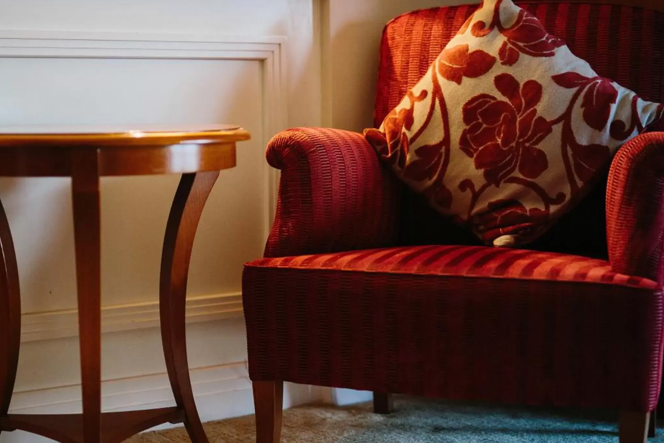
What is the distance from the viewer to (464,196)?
189cm

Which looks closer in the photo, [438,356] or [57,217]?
[438,356]

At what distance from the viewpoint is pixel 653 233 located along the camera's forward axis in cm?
152

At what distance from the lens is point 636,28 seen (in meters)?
1.95

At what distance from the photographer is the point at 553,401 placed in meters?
1.54

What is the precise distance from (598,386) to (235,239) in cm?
93

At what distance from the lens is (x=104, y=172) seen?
1.48 metres

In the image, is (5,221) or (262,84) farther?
(262,84)

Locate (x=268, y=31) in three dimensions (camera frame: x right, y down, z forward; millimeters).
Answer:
(-138, -413, 2153)

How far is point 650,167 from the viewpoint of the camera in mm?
1517

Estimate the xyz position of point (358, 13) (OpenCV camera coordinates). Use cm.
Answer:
(6, -47, 224)

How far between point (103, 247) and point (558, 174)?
91 cm

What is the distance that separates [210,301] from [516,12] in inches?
34.3

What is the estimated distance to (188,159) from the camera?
155cm

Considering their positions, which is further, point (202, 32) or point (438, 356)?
point (202, 32)

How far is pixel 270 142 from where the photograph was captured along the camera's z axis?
1.74 metres

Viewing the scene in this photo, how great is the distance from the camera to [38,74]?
6.27ft

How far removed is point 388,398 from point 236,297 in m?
0.40

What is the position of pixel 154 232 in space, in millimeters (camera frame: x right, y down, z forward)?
(-371, 24, 2053)

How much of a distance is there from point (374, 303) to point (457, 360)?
0.16m

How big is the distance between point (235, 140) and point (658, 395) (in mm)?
805
